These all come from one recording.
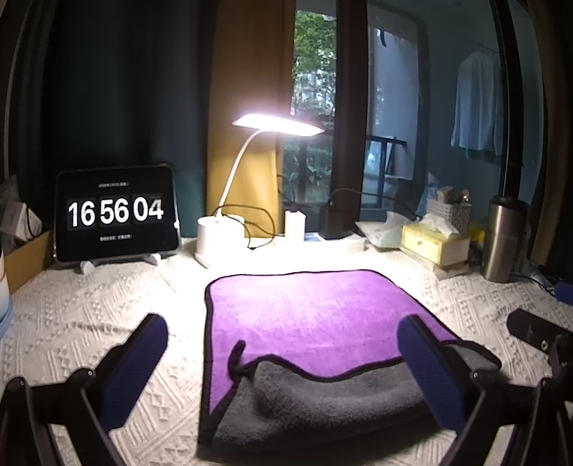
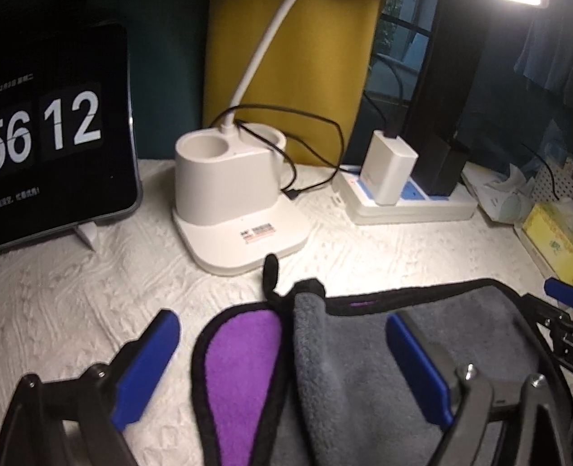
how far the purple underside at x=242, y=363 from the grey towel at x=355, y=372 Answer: 66 mm
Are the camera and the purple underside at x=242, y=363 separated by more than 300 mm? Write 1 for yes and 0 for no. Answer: 0
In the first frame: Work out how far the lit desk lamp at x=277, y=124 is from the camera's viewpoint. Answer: 370 mm
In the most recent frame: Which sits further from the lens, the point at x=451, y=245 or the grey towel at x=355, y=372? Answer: The point at x=451, y=245
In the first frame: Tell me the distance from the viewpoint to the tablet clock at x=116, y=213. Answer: 435 mm
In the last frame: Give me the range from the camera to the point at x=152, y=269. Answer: 183 mm
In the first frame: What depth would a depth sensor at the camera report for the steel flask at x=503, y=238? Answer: 400 mm
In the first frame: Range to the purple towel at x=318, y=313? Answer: 342 mm
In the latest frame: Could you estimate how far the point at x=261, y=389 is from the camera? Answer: 135 mm
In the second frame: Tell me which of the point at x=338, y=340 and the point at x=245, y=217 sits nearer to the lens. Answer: The point at x=338, y=340
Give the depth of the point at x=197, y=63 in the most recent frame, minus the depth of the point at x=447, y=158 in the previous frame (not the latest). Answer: -1756 mm
